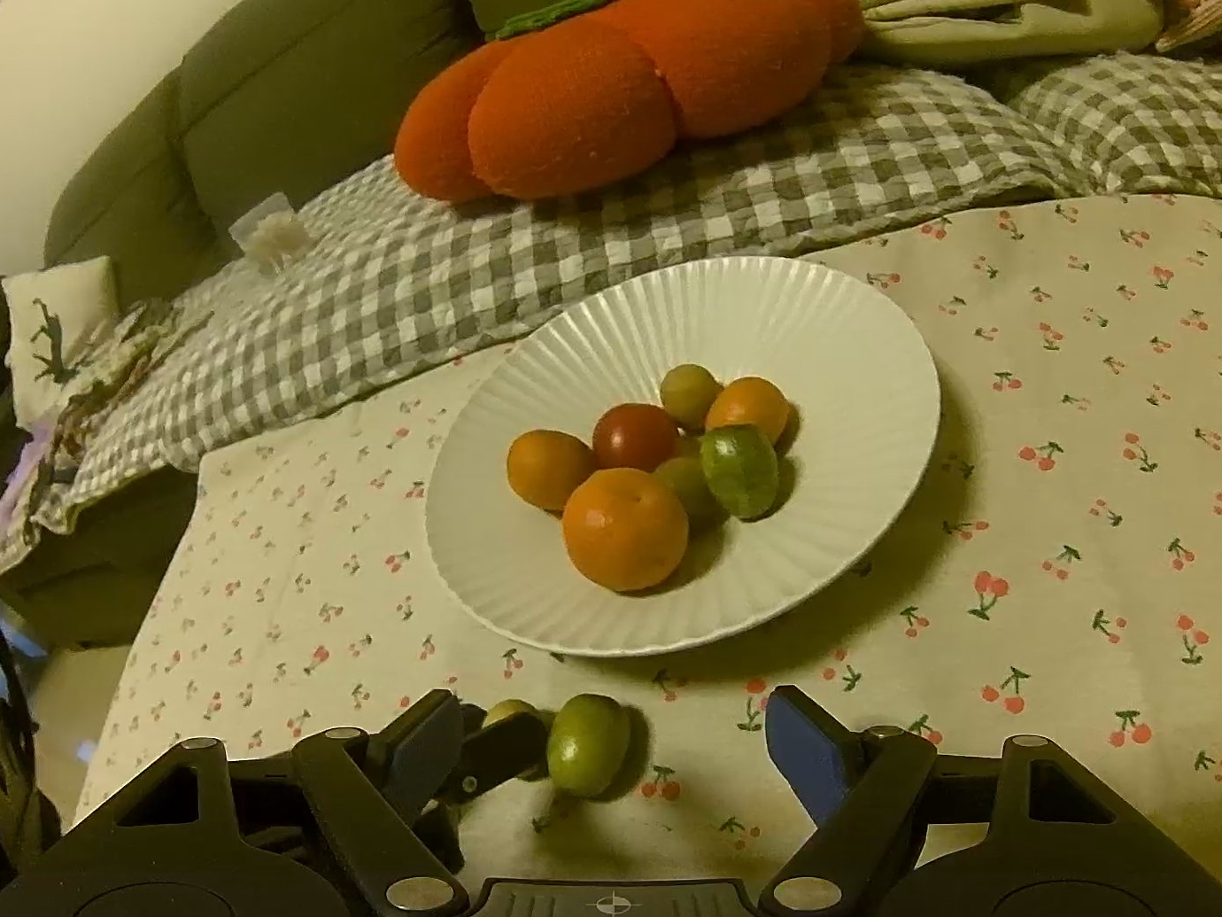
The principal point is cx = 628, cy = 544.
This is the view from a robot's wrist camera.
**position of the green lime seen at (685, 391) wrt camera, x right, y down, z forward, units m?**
0.029, -0.064, 0.276

